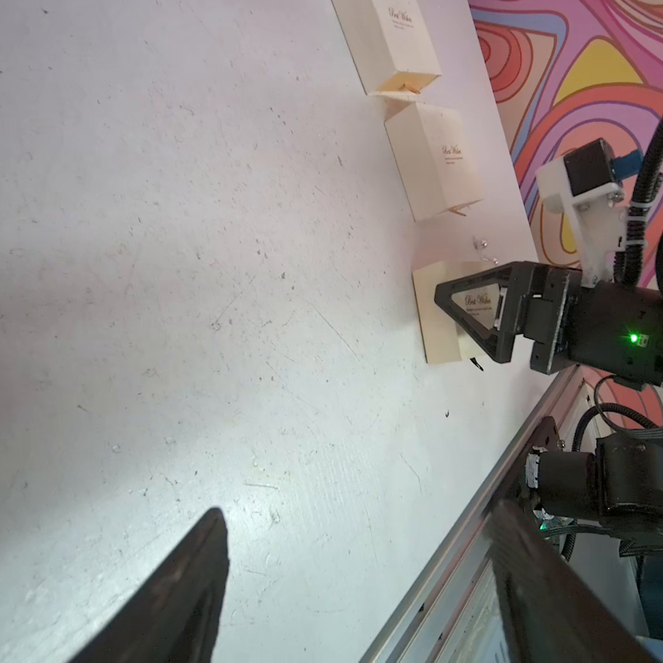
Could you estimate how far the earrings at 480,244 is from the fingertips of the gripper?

I'd put it at 404 millimetres.

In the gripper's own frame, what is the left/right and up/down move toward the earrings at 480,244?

It's 146 millimetres to the right and 51 millimetres down.

